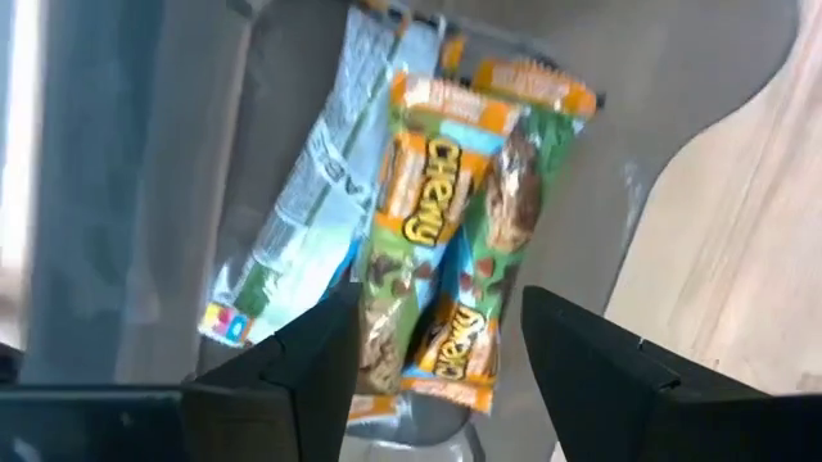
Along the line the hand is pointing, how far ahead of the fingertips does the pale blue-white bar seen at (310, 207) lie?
approximately 1.9 in
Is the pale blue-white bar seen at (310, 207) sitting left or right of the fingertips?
left
